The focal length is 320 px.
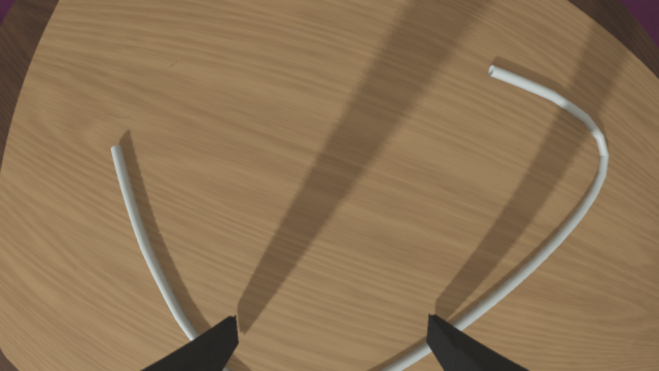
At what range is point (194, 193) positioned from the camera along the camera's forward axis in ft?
0.434

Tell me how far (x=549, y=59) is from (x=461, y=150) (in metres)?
0.080

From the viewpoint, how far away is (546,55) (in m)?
0.133

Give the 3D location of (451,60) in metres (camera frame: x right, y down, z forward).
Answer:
(0.057, -0.059, 0.133)

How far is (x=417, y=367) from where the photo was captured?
133 millimetres

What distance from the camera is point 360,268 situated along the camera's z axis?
13.3 centimetres

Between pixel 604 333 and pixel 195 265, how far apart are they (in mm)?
249

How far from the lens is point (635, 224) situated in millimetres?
134

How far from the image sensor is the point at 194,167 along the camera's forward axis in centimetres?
13.2

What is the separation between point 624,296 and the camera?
134 millimetres

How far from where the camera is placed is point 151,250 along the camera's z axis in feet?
0.422

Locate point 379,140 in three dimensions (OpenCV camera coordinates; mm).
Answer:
(21, -19, 133)

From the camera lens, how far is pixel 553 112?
5.25 inches

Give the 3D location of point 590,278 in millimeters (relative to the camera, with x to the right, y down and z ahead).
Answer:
(152, 54, 134)
